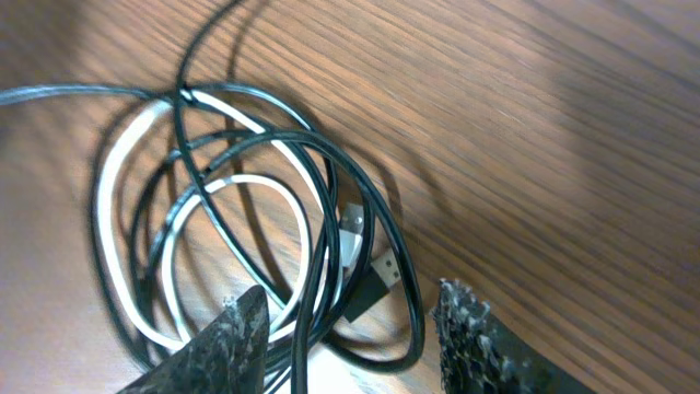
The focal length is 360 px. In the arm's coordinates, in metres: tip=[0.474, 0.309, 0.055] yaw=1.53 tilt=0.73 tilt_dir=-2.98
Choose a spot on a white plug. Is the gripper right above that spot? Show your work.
White plug: at (350, 234)
Spot straight below the gripper: (371, 315)
Gap right in the picture ≈ -0.008 m
Gap up in the picture ≈ 0.034 m
Picture right, in the arm's axes = (cos(yaw), sin(yaw)) = (cos(1.53), sin(1.53)) = (0.041, 0.999)
Picture up, in the arm's axes = (-sin(yaw), cos(yaw)) = (-0.999, 0.041)
Move = gap right · picture right + gap up · picture up = -0.008 · (0.041, 0.999) + 0.034 · (-0.999, 0.041) = (-0.034, -0.007) m
Goal = tip + move = (0.474, 0.309) + (-0.034, -0.007) = (0.440, 0.302) m
Distance to move = √((-0.034)² + (-0.007)²) = 0.035 m
Lined up (within 0.02 m)? 0.035 ≥ 0.02, so no
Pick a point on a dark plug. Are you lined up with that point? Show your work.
Dark plug: at (377, 278)
Spot straight below the gripper: (371, 315)
Gap right in the picture ≈ 0.003 m
Gap up in the picture ≈ 0.015 m
Picture right, in the arm's axes = (cos(yaw), sin(yaw)) = (cos(1.53), sin(1.53)) = (0.041, 0.999)
Picture up, in the arm's axes = (-sin(yaw), cos(yaw)) = (-0.999, 0.041)
Move = gap right · picture right + gap up · picture up = 0.003 · (0.041, 0.999) + 0.015 · (-0.999, 0.041) = (-0.015, 0.004) m
Goal = tip + move = (0.474, 0.309) + (-0.015, 0.004) = (0.459, 0.313) m
Distance to move = √((-0.015)² + 0.004²) = 0.016 m
Lined up (within 0.02 m)? 0.016 < 0.02, so yes
